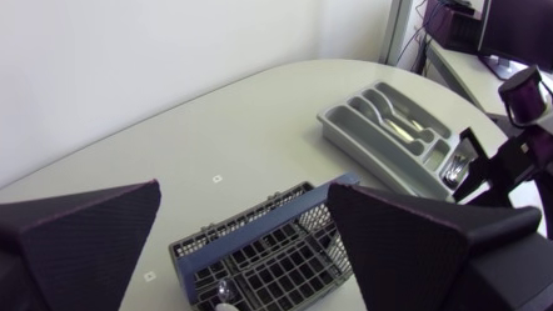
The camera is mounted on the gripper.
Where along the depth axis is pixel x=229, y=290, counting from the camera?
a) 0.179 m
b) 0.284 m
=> b
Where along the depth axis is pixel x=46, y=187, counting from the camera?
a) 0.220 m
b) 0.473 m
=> b
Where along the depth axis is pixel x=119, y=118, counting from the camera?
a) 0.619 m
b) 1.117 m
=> a
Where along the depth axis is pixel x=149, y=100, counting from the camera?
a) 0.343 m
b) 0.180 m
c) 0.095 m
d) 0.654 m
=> d
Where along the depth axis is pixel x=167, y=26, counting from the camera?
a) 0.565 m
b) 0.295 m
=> a
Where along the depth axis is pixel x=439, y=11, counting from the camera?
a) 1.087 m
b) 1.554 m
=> a
